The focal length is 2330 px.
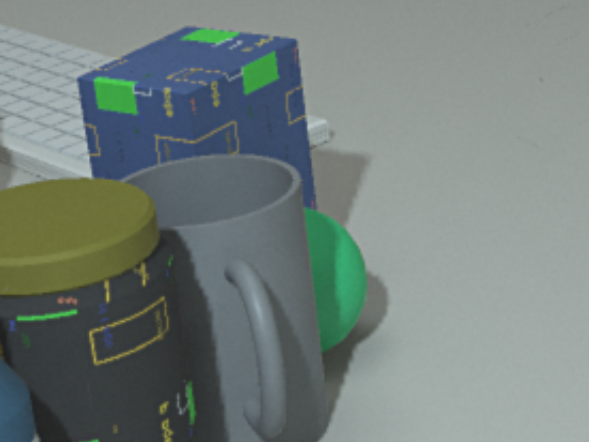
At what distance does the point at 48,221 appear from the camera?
83.6 centimetres

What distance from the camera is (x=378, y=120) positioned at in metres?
1.31

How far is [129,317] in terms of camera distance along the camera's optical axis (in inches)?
32.26

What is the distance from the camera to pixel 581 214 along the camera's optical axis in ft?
3.75

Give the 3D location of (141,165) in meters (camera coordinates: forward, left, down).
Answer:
(1.035, 0.068, -0.025)

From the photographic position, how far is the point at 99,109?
3.411 ft

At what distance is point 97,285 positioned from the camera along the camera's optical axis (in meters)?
0.81

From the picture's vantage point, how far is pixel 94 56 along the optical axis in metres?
1.43

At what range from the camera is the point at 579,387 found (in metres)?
0.97

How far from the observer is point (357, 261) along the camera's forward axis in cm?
100.4
